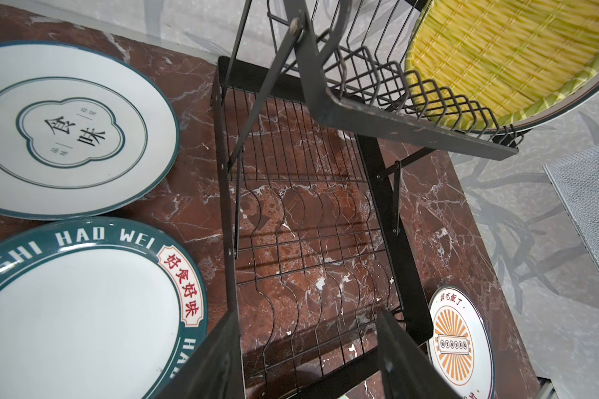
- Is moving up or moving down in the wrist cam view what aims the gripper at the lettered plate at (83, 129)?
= up
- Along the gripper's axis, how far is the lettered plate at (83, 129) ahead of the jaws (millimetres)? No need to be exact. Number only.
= 203
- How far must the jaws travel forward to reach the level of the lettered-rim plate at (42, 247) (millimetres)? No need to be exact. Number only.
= 102
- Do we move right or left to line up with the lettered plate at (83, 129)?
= left
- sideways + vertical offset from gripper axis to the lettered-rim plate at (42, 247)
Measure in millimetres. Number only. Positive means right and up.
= (-244, -45)
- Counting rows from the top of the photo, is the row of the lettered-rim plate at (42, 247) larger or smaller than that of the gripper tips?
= smaller
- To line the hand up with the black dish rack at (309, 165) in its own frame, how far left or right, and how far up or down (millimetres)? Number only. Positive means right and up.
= (-3, -56)
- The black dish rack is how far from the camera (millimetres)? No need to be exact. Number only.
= 420
